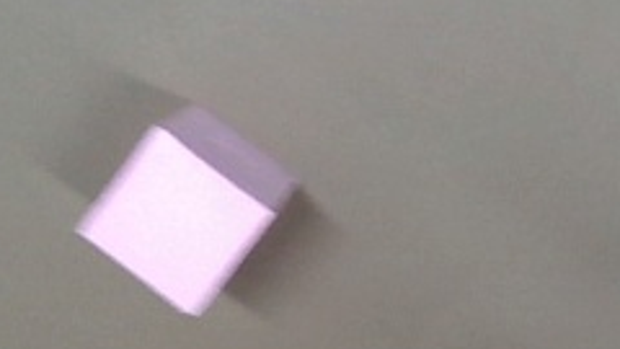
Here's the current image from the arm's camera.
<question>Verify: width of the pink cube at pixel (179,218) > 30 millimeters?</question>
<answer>Yes.</answer>
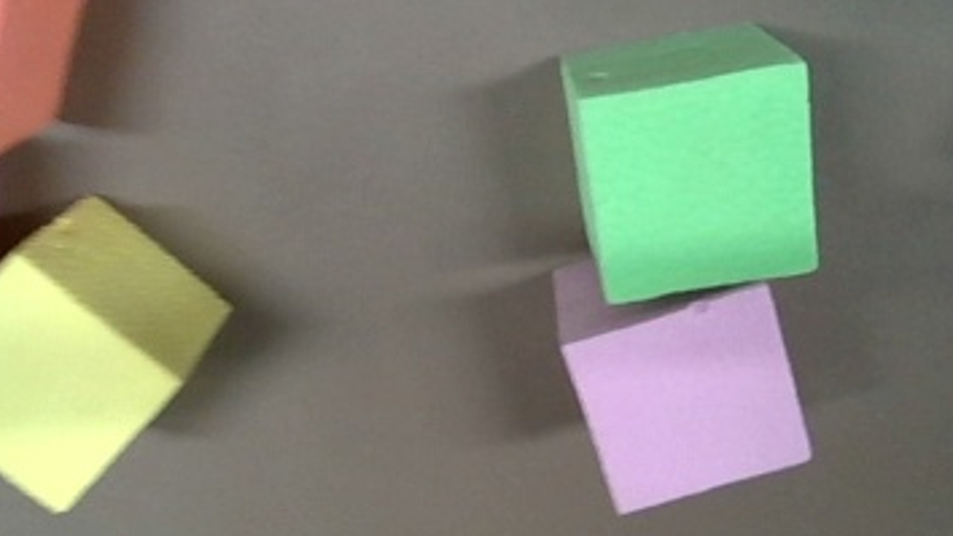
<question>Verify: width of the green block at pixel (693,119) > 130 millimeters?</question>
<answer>No.</answer>
